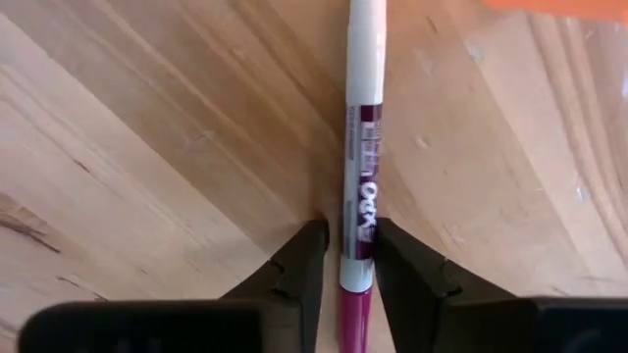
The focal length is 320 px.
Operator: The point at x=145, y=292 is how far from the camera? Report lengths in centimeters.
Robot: 11.7 cm
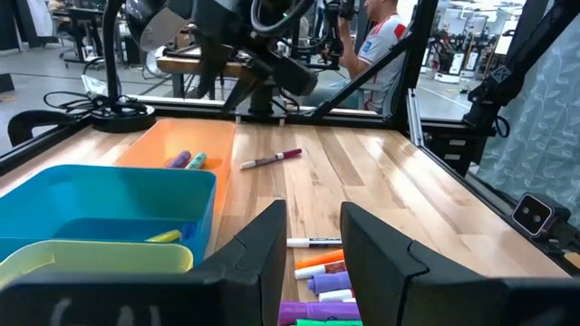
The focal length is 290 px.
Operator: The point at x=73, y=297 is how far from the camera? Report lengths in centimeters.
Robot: 3.5 cm
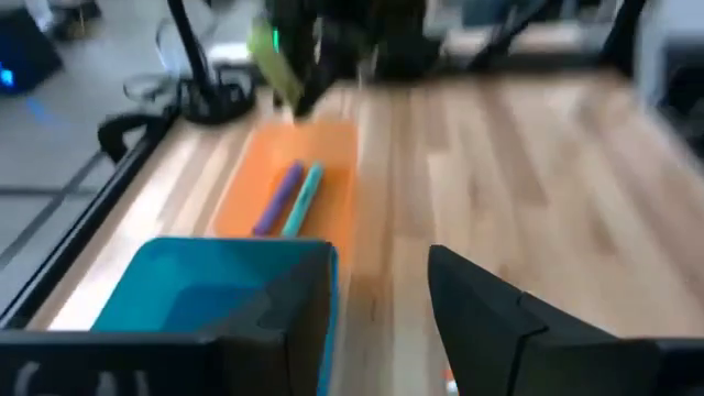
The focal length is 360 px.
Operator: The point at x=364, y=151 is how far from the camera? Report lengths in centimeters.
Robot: 51.0 cm
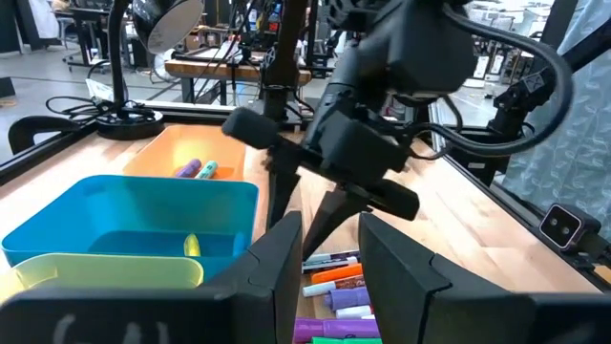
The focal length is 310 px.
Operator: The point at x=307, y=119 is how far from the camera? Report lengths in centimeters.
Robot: 78.3 cm
